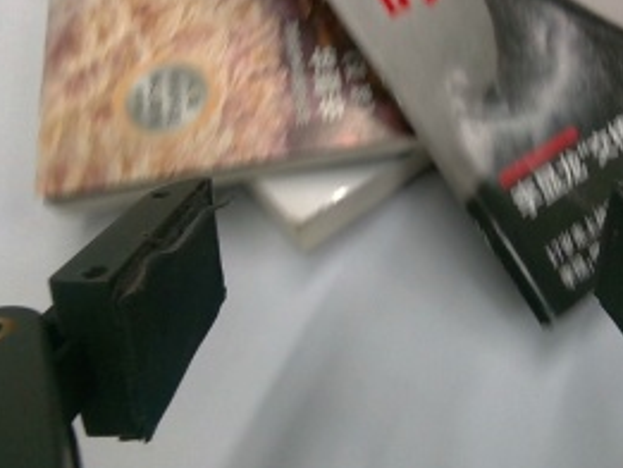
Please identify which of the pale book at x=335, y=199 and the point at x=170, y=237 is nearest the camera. Going with the point at x=170, y=237.
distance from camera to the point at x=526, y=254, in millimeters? Close to 131 millimeters.
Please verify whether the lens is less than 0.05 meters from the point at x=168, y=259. No.
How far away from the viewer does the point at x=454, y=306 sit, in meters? Close to 0.149 meters.
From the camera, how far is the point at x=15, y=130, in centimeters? 18.7 centimeters, roughly.
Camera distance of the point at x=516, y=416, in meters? I'd estimate 0.134 meters.
